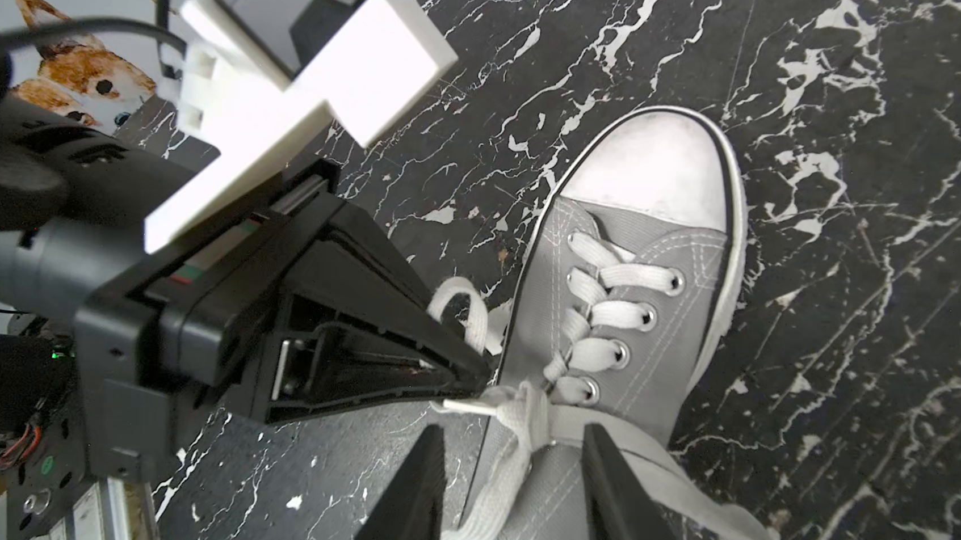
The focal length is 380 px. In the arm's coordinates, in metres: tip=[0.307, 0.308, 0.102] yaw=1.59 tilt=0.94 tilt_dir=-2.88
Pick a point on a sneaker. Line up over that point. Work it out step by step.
Sneaker: pixel (630, 279)
Where the gripper would land: (565, 439)
Error right in the image ≈ 0.027 m
Error up in the image ≈ 0.050 m
Image right, in the arm's axes = (cos(yaw), sin(yaw)) = (cos(1.59), sin(1.59)) = (-0.019, 1.000)
Image up, in the arm's axes = (-sin(yaw), cos(yaw)) = (-1.000, -0.019)
Move = error right · image right + error up · image up = 0.027 · (-0.019, 1.000) + 0.050 · (-1.000, -0.019) = (-0.051, 0.026) m
Goal = tip + move = (0.307, 0.308) + (-0.051, 0.026) = (0.256, 0.334) m
Length of the move = √((-0.051)² + 0.026²) = 0.057 m
Already lined up (within 0.02 m)? 0.057 ≥ 0.02, so no
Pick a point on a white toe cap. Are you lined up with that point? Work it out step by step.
White toe cap: pixel (653, 170)
Where the gripper would land: (565, 439)
Error right in the image ≈ 0.041 m
Error up in the image ≈ 0.092 m
Image right, in the arm's axes = (cos(yaw), sin(yaw)) = (cos(1.59), sin(1.59)) = (-0.019, 1.000)
Image up, in the arm's axes = (-sin(yaw), cos(yaw)) = (-1.000, -0.019)
Move = error right · image right + error up · image up = 0.041 · (-0.019, 1.000) + 0.092 · (-1.000, -0.019) = (-0.093, 0.039) m
Goal = tip + move = (0.307, 0.308) + (-0.093, 0.039) = (0.214, 0.347) m
Length of the move = √((-0.093)² + 0.039²) = 0.101 m
Lined up (within 0.02 m)? 0.101 ≥ 0.02, so no
